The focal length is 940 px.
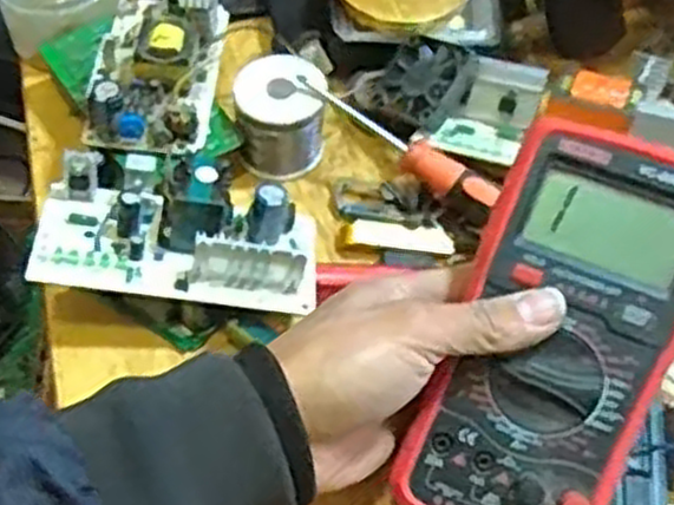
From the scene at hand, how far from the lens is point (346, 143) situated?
0.58 meters

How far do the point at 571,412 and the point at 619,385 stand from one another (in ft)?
0.07

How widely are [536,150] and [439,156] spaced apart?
0.11 metres

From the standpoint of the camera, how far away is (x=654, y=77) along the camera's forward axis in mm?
577

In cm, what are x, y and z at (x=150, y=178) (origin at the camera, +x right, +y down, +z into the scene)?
(-10.4, -4.1, 50.9)

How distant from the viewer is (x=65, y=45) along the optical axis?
0.57 meters

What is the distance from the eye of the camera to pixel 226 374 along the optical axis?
0.36 m

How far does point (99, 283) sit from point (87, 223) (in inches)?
1.50

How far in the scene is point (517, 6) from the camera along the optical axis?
63.7 cm

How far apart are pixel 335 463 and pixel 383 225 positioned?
18.1 cm

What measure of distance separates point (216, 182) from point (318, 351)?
0.14 metres

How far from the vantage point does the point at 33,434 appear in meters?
0.32

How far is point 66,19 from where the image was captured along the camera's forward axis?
22.93 inches

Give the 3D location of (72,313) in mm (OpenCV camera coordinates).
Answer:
(-147, 34, 505)

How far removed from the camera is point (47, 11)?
1.908 feet

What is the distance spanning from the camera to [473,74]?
547 millimetres

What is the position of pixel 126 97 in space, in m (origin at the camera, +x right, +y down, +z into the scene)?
(-0.121, -0.089, 0.529)

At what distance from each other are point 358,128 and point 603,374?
23.9 cm
